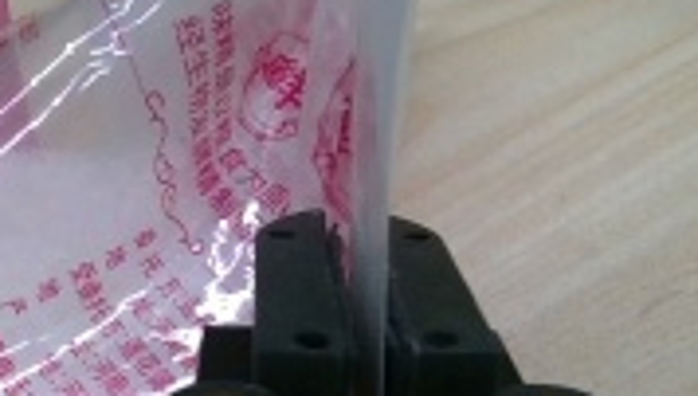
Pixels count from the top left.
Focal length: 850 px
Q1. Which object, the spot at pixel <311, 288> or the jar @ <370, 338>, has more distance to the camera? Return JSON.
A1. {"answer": null}

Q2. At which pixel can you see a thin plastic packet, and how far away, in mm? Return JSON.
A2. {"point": [45, 327], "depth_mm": 138}

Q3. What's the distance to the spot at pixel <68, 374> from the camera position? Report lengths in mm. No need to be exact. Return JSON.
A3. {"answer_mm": 132}

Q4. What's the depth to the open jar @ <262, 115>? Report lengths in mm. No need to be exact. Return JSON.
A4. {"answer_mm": null}

